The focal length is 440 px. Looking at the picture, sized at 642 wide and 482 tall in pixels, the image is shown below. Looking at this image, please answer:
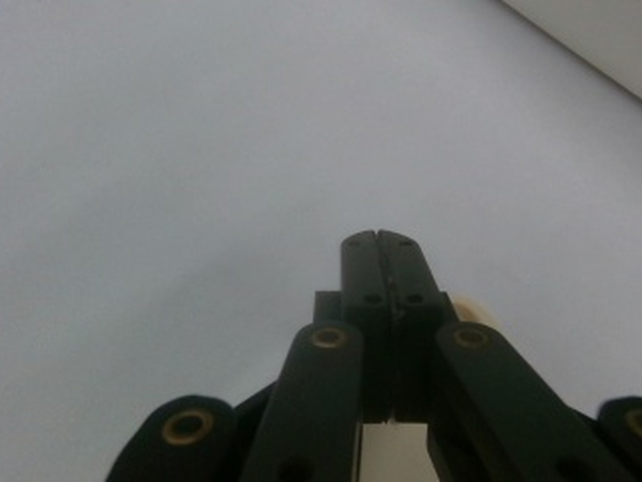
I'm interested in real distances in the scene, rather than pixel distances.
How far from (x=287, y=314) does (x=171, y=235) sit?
4.4 centimetres

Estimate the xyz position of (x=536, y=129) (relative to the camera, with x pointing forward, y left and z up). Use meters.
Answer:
(0.177, -0.089, 0.046)

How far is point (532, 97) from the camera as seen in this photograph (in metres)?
0.184

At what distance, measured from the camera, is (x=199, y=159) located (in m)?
0.150

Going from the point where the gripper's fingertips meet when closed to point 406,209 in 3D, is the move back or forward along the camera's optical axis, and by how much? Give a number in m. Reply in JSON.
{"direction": "forward", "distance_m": 0.041}

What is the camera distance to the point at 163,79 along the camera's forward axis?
0.529 ft

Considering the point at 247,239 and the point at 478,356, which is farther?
the point at 247,239

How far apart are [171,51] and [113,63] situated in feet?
0.070

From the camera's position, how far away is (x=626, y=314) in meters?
0.149

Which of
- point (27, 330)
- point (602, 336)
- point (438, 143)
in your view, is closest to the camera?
point (27, 330)

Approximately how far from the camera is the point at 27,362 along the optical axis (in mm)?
119

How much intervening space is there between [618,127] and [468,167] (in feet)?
0.257

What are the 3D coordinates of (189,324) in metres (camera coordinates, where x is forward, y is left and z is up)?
(0.128, 0.038, -0.024)

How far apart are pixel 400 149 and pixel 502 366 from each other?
0.113 meters

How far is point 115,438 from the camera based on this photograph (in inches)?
4.50

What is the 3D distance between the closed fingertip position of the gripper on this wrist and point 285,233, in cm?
4.0

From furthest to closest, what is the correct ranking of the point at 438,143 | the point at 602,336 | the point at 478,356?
the point at 438,143, the point at 602,336, the point at 478,356

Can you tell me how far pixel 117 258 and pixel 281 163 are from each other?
0.061 metres

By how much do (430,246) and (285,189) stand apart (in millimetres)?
53

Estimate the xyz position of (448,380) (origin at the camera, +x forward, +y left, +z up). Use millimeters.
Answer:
(65, -19, -21)

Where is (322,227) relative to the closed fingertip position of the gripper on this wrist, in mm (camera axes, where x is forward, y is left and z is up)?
(33, 12, 12)

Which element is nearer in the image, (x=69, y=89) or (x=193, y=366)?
(x=193, y=366)

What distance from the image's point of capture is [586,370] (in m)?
0.139

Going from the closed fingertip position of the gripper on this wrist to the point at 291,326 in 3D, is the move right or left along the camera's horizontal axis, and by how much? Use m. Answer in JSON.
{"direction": "left", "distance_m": 0.022}

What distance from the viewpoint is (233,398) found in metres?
0.122

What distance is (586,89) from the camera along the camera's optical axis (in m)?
0.191
